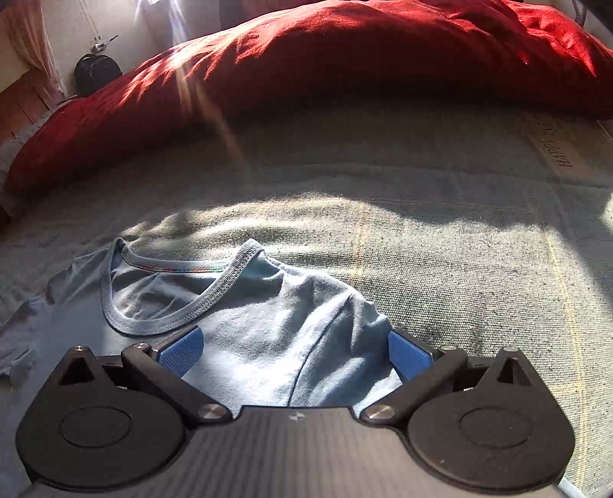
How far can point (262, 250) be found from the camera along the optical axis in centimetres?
24.8

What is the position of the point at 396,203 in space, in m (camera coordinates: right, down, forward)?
(0.087, -0.053, 0.238)

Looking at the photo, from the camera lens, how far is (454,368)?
0.074m

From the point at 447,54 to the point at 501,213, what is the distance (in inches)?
9.96

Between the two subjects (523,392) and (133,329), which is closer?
(523,392)

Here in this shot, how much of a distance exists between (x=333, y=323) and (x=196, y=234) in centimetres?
20.5

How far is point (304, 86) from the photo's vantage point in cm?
35.9

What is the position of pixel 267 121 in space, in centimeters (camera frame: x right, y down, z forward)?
(-4.9, -22.9, 41.8)

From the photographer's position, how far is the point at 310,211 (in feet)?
0.868

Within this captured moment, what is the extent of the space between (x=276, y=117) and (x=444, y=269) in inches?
13.95

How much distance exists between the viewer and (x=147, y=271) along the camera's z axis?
0.311m

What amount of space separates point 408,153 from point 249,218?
0.184 meters

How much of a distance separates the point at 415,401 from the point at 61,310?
53.6cm

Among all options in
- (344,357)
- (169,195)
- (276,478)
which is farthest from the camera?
(169,195)

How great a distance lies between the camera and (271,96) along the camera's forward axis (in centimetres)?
37.7

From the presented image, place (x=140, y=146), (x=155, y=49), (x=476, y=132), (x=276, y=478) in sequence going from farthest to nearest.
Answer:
(x=155, y=49) > (x=140, y=146) > (x=476, y=132) > (x=276, y=478)

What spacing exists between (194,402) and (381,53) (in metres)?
0.421

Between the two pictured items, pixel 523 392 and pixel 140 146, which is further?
pixel 140 146

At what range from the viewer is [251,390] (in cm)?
18.1

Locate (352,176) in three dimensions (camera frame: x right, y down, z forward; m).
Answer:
(0.055, -0.089, 0.278)

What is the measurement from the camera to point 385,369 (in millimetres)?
162

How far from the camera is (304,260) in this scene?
22.7 centimetres

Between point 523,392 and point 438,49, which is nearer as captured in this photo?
point 523,392
